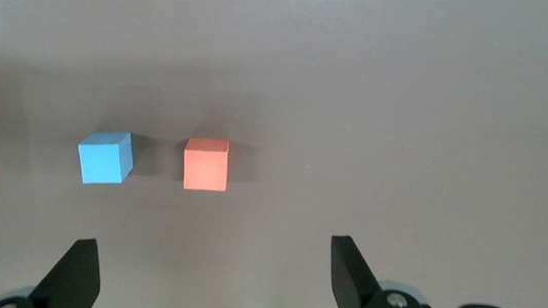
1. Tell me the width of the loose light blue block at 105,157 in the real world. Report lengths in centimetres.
7.8 centimeters.
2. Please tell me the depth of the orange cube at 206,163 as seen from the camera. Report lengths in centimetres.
56.7 centimeters.
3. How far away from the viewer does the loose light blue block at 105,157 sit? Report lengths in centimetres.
56.3 centimeters.
